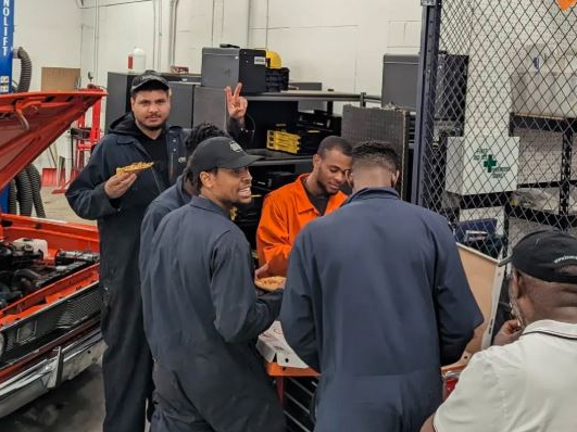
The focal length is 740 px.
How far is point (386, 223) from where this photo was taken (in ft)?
8.13

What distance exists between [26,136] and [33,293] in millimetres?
1005

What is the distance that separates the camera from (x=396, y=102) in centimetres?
522

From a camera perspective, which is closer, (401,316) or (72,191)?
(401,316)

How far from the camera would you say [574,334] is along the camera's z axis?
5.49 ft

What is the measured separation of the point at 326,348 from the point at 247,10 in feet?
24.7

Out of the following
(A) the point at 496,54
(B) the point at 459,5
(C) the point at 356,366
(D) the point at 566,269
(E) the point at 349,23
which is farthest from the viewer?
(E) the point at 349,23

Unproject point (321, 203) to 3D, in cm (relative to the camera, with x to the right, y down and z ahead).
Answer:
(19, -7, 423)

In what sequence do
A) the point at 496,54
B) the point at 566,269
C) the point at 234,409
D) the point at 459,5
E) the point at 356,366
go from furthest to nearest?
1. the point at 496,54
2. the point at 459,5
3. the point at 234,409
4. the point at 356,366
5. the point at 566,269

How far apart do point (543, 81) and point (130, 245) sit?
2.56m

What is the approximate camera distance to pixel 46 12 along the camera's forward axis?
14.3 meters

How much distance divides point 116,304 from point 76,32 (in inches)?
477

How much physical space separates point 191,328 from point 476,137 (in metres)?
2.08

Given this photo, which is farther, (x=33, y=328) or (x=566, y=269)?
(x=33, y=328)

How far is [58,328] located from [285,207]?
55.5 inches

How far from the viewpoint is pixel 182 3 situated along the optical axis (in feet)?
35.9

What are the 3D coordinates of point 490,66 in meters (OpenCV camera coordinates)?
(1.25, -0.92, 4.49)

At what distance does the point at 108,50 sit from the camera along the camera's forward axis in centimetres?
1371

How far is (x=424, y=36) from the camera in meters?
3.72

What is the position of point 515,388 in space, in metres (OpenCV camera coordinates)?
(0.51, 0.39, 1.64)

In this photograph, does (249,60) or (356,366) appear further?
(249,60)

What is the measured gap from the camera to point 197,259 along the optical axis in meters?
2.77

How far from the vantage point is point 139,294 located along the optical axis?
12.3ft
